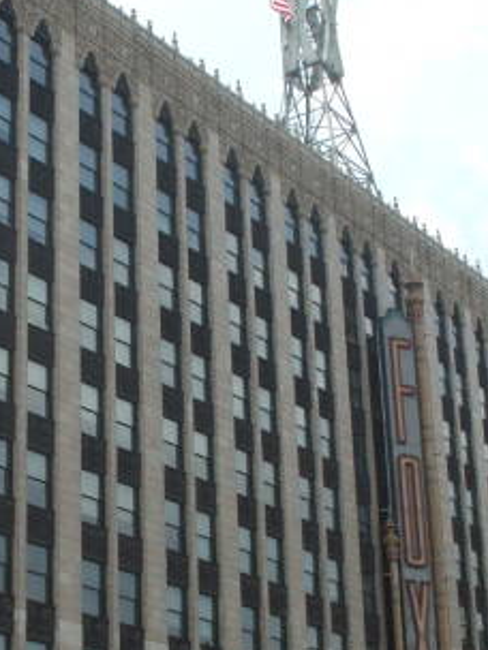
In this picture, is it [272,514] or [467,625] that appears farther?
[467,625]

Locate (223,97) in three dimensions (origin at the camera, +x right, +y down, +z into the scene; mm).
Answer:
(-981, -10623, 71517)

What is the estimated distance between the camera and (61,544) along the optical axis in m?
53.5

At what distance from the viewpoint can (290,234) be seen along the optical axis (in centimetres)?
7460

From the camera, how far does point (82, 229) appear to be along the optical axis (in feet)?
197

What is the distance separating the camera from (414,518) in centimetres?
7405

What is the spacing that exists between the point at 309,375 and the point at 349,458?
15.7ft

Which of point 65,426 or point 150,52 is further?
point 150,52

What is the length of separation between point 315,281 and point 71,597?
27.2 metres

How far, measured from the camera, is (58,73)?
60876mm

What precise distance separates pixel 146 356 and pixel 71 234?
5.95 m

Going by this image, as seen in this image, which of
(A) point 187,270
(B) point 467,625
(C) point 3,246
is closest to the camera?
(C) point 3,246

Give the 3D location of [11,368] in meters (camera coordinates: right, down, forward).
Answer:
(-8.33, 1.56, 53.87)

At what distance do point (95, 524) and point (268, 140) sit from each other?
25593 mm

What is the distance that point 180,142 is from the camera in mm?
67456

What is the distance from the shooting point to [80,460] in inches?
2198

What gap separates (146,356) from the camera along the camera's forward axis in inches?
2398

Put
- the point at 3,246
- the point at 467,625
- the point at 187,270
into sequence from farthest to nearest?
the point at 467,625 > the point at 187,270 > the point at 3,246

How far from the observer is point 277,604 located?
65265 millimetres

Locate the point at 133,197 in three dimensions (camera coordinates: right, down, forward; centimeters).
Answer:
(-462, -532, 6354)

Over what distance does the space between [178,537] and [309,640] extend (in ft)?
33.0

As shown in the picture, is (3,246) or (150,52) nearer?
(3,246)

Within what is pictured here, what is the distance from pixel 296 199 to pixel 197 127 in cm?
845
